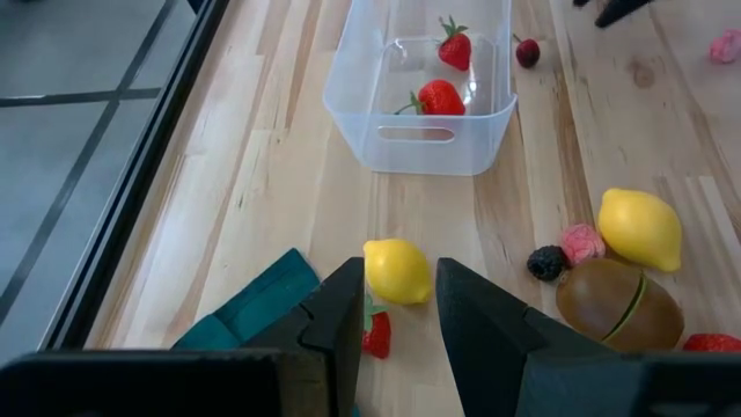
1. What distance along the pointing axis separates the jaws from the small lemon @ (397, 270)? (Unit: centimetres) Just the number.
13.4
2. What horizontal-and-vertical displacement aligns the gripper with the green cloth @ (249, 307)? (Unit: centimetres)
left: 10.9, then down: 11.7
3. Work out how far left or right the bigger lemon @ (640, 228) is from the claw. (Unit: centimetres)
right: 16.3
4. Going 9 centimetres along the direction the fingers point: short of the bigger lemon @ (640, 228) still? Write 1 for yes and 0 for no.
1
5. How far must the jaws travel forward to reach the level of the green cloth? (Unit: centimetres) Just the number.
15.6
